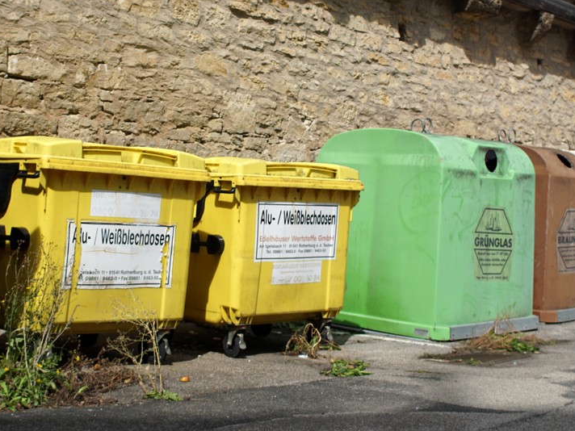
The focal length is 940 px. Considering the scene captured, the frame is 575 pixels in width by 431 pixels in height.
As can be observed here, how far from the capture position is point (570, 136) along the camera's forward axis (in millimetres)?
13259

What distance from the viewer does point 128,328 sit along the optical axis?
220 inches

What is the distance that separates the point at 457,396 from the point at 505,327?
2656 mm

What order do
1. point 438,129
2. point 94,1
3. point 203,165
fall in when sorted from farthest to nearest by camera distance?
point 438,129 > point 94,1 > point 203,165

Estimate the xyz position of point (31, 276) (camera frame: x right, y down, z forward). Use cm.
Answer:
(-140, 33, 511)

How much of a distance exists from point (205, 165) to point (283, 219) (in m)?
0.64

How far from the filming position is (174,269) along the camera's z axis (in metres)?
5.76

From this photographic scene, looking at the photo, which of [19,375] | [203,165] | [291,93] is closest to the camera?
[19,375]

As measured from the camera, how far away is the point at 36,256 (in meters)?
5.13

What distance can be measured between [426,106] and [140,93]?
163 inches

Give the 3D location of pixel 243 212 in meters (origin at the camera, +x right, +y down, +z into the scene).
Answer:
(-0.28, -0.02, 6.08)

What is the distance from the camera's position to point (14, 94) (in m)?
6.83

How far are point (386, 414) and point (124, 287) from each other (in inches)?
68.0

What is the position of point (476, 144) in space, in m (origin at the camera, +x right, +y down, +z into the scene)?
(1.54, -0.58, 7.75)

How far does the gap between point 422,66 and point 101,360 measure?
6383 mm

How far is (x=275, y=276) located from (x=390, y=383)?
111 cm

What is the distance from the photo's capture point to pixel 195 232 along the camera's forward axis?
20.5 feet

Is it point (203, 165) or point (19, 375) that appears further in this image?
point (203, 165)

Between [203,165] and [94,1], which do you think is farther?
[94,1]

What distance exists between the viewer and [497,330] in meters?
7.73

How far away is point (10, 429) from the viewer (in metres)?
4.11

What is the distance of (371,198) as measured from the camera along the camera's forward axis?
772cm

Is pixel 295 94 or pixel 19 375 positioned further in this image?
pixel 295 94
